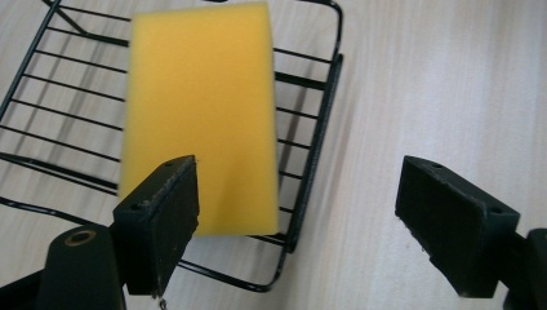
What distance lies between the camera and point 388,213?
174 mm

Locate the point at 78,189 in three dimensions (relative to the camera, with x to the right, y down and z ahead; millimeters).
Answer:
(-136, 24, 193)

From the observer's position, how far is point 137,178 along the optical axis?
121 mm

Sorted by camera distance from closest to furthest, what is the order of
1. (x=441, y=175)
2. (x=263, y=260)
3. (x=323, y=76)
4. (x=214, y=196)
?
(x=441, y=175), (x=214, y=196), (x=263, y=260), (x=323, y=76)

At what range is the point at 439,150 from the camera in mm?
180

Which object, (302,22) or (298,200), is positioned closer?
(298,200)

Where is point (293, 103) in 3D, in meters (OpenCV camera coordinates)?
(0.014, -0.035, 0.193)

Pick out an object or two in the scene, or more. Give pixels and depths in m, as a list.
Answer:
- sponge [203, 110]: 0.126 m
- basket [323, 122]: 0.142 m

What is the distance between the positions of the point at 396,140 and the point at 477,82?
69 millimetres

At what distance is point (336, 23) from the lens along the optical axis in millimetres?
203

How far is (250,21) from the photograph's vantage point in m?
0.133

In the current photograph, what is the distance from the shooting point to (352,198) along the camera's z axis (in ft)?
0.583

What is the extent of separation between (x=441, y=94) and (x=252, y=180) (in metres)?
0.148

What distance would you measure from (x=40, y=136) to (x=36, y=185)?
0.036 metres

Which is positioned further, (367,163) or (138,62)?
(367,163)

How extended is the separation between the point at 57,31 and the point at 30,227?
151 millimetres

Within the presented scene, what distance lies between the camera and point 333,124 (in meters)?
0.188

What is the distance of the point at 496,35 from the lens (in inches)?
7.55
